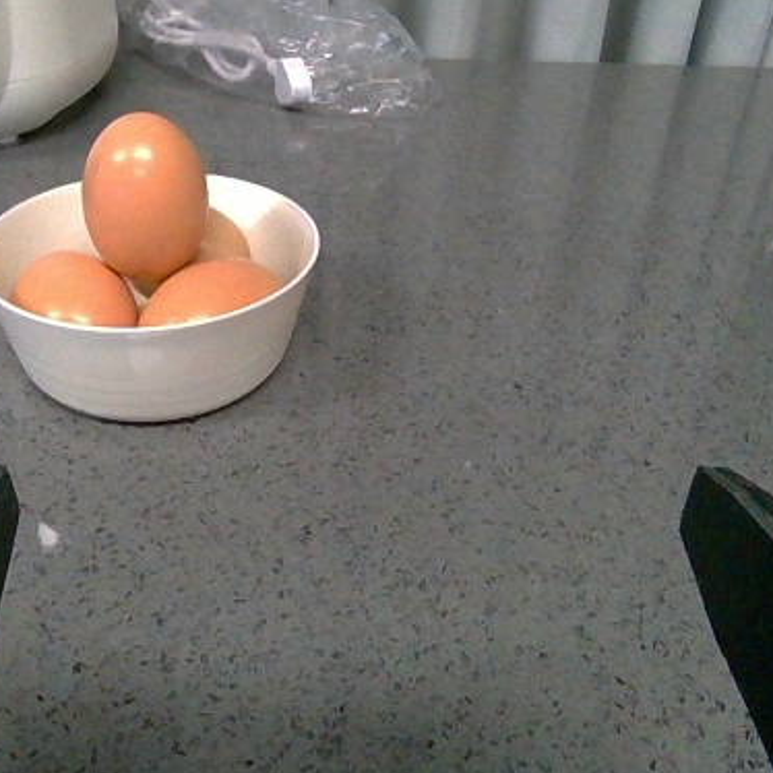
The egg located at <145, 178> is positioned to the gripper's left.
The bowl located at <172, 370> is positioned to the gripper's left.
The along-axis distance from the fingertips to the egg located at <145, 178> works out to 17.2 cm.
